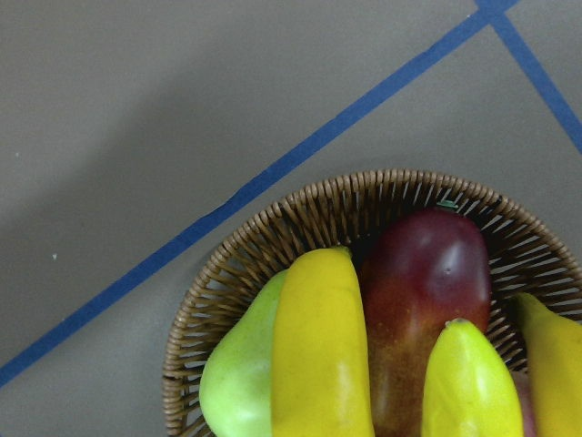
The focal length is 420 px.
* **point column 115, row 278 or point column 344, row 179 in front:** point column 344, row 179
* **point column 114, row 82 distance to camera (metres):** 0.242
* **distance from camera to point column 143, row 198 (metres):** 0.248
* **camera-to-point column 155, row 226 distance (metres):** 0.250
* **depth of point column 504, row 91 (metres):** 0.243
* **d(point column 115, row 278, point column 155, row 226) (metres):** 0.040
* **point-to-point distance point column 143, row 198–point column 114, row 82 (metres):** 0.068
* **point column 286, row 386 z distance from camera (metres):** 0.155
